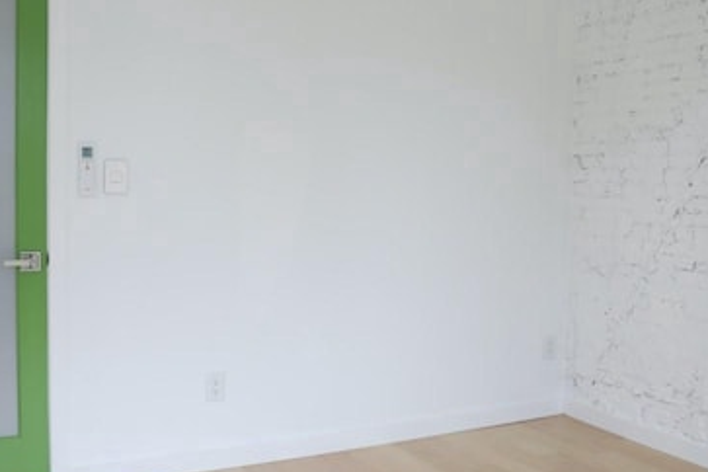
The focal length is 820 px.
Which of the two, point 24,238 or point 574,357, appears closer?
point 24,238

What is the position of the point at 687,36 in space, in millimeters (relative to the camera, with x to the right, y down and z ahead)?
(1689, -1012, 4129)

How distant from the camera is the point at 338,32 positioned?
13.4 feet

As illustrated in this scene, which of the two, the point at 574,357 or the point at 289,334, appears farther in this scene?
the point at 574,357

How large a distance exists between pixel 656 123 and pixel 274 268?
2.14 m

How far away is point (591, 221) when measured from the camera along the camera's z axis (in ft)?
15.6

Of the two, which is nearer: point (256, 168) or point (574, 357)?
point (256, 168)

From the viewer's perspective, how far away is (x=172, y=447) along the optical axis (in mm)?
3838

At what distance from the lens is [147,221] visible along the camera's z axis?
3.71 m

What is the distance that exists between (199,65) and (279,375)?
60.3 inches

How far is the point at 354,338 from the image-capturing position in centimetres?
426

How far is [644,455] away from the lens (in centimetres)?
424

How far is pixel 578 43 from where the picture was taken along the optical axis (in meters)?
4.82

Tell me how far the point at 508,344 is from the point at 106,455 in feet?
7.49

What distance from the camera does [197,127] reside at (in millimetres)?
3788

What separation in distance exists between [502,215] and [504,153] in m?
0.35

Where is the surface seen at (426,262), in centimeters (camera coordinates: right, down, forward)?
(39, 14, 445)

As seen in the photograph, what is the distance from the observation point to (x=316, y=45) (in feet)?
13.3

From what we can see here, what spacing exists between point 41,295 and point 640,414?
3093 millimetres

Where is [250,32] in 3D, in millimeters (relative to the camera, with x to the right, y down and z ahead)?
(-484, -958, 3871)

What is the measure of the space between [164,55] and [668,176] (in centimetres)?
259
